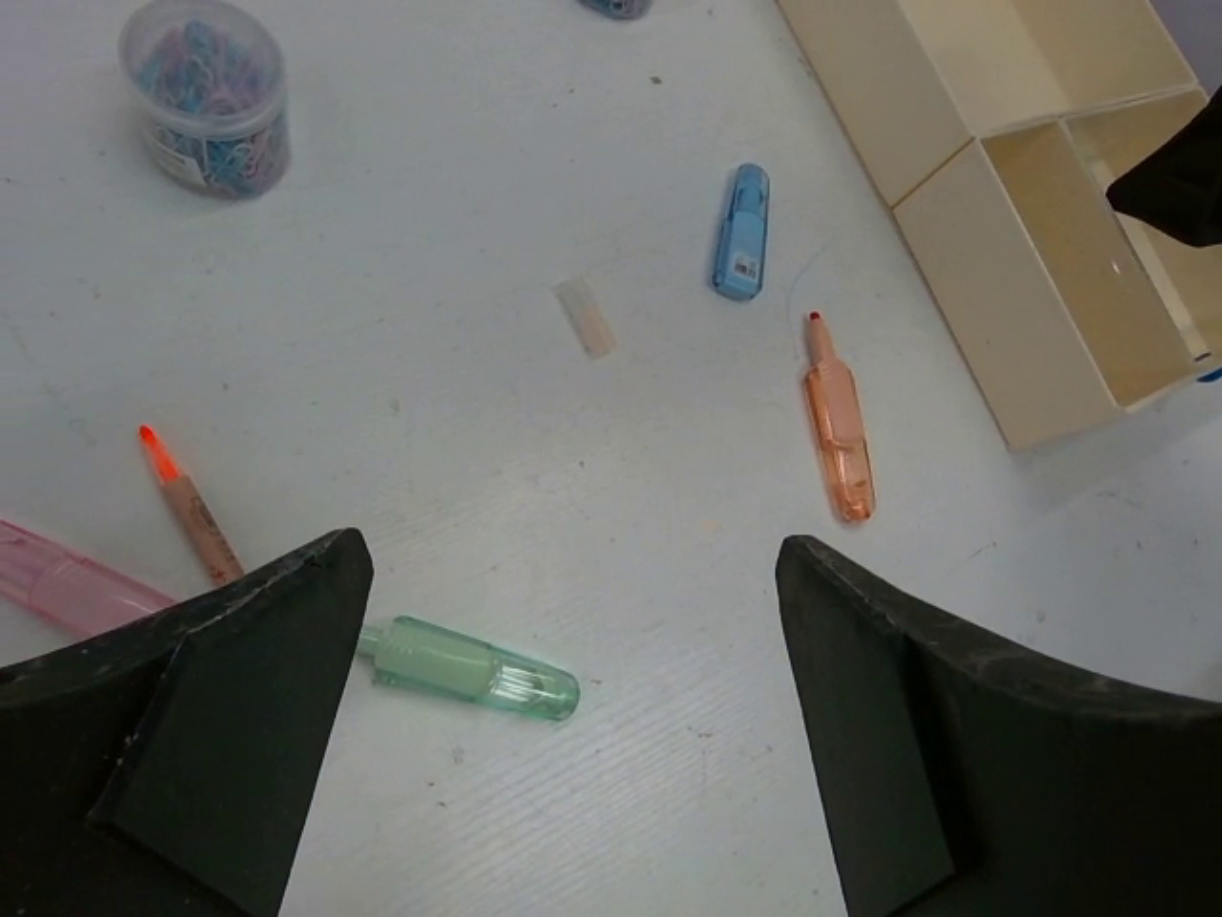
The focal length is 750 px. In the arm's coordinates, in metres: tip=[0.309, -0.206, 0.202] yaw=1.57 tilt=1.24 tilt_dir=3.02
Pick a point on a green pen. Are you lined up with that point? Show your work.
Green pen: pixel (417, 654)
Going straight down, the gripper lands at: (442, 637)
Gap right in the picture ≈ -0.010 m
Gap up in the picture ≈ -0.007 m
Picture right, in the arm's axes = (cos(yaw), sin(yaw)) = (cos(1.57), sin(1.57)) = (0.001, 1.000)
Picture up, in the arm's axes = (-sin(yaw), cos(yaw)) = (-1.000, 0.001)
Move = gap right · picture right + gap up · picture up = -0.010 · (0.001, 1.000) + (-0.007) · (-1.000, 0.001) = (0.007, -0.010) m
Target = tip + move = (0.309, -0.206) + (0.007, -0.010) = (0.316, -0.216) m
Length of the move = √(0.007² + (-0.010)²) = 0.012 m
Lined up (within 0.02 m)? 0.012 < 0.02, so yes
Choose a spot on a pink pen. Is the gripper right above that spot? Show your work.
Pink pen: pixel (90, 600)
Going straight down, the gripper lands at: (442, 637)
Gap right in the picture ≈ -0.127 m
Gap up in the picture ≈ 0.007 m
Picture right, in the arm's axes = (cos(yaw), sin(yaw)) = (cos(1.57), sin(1.57)) = (0.001, 1.000)
Picture up, in the arm's axes = (-sin(yaw), cos(yaw)) = (-1.000, 0.001)
Move = gap right · picture right + gap up · picture up = -0.127 · (0.001, 1.000) + 0.007 · (-1.000, 0.001) = (-0.007, -0.127) m
Target = tip + move = (0.309, -0.206) + (-0.007, -0.127) = (0.302, -0.333) m
Length of the move = √((-0.007)² + (-0.127)²) = 0.127 m
Lined up (within 0.02 m)? 0.127 ≥ 0.02, so no
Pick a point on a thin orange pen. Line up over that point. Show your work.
Thin orange pen: pixel (833, 402)
Going straight down, the gripper lands at: (442, 637)
Gap right in the picture ≈ 0.195 m
Gap up in the picture ≈ 0.130 m
Picture right, in the arm's axes = (cos(yaw), sin(yaw)) = (cos(1.57), sin(1.57)) = (0.001, 1.000)
Picture up, in the arm's axes = (-sin(yaw), cos(yaw)) = (-1.000, 0.001)
Move = gap right · picture right + gap up · picture up = 0.195 · (0.001, 1.000) + 0.130 · (-1.000, 0.001) = (-0.130, 0.195) m
Target = tip + move = (0.309, -0.206) + (-0.130, 0.195) = (0.179, -0.011) m
Length of the move = √((-0.130)² + 0.195²) = 0.234 m
Lined up to begin with (within 0.02 m)? 0.234 ≥ 0.02, so no
